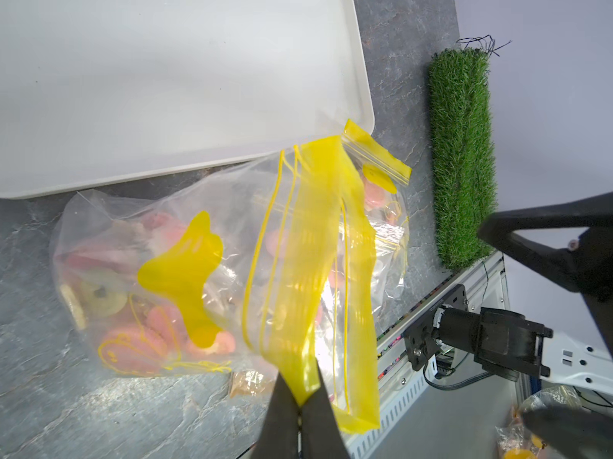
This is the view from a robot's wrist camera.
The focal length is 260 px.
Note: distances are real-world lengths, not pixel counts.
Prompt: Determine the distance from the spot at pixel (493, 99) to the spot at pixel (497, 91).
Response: 0.6 inches

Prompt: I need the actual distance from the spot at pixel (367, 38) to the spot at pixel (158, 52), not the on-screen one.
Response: 11.7 inches

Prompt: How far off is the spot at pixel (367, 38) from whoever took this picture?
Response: 15.0 inches

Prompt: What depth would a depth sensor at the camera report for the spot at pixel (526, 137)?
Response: 22.4 inches

